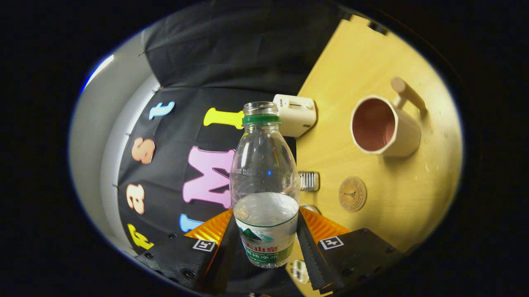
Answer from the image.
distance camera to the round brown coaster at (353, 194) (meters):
0.264
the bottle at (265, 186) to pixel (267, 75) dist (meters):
0.982
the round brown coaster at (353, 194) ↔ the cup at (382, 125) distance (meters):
0.193
